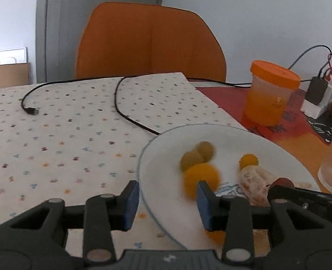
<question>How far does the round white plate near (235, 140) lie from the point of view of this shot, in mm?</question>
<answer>It's roughly 307 mm from the lens.</answer>
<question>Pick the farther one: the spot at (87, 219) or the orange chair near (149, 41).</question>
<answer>The orange chair near (149, 41) is deeper.</answer>
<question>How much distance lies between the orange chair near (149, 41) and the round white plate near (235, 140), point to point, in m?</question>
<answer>The distance is about 0.504 m.</answer>
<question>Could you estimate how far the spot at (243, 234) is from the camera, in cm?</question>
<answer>Somewhere near 7.1 cm.</answer>
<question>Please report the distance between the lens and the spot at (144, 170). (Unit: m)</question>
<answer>Roughly 0.221 m.</answer>
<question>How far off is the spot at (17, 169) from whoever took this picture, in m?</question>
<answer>0.231 m, roughly.</answer>
